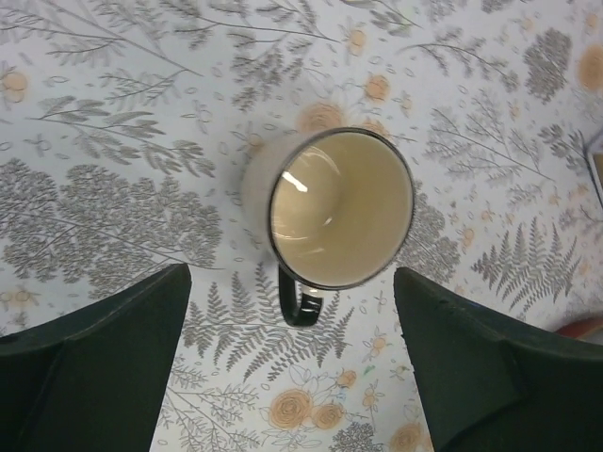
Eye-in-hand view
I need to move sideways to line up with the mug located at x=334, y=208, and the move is 3.2 centimeters to the right.
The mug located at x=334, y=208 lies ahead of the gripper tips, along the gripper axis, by 11.1 centimeters.
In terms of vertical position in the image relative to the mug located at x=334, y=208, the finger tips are further down.
